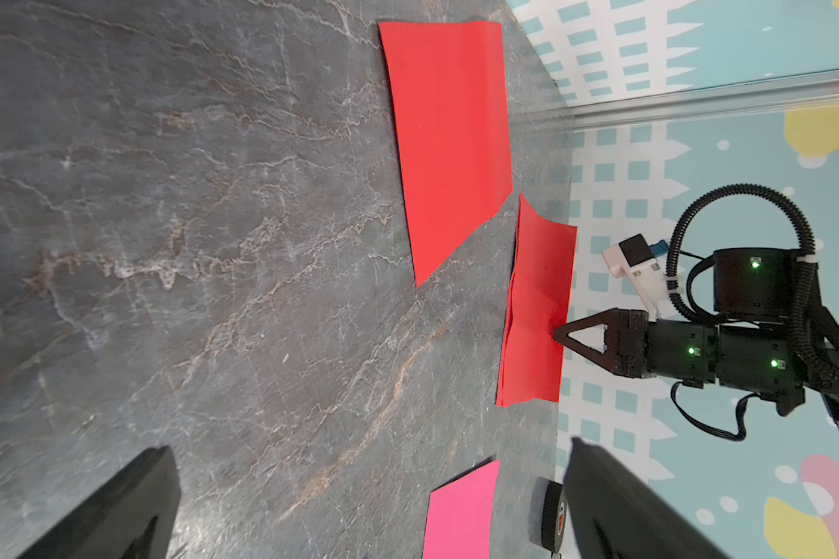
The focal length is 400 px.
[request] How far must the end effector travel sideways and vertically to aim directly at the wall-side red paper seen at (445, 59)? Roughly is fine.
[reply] 6 centimeters to the right and 7 centimeters up.
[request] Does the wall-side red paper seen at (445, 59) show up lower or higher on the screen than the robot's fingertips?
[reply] In the 2D image, the wall-side red paper seen at (445, 59) appears higher than the robot's fingertips.
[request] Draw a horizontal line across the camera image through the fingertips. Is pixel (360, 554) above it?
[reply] No.
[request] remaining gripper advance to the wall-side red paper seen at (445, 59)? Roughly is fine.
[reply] About 24 centimeters along the axis.
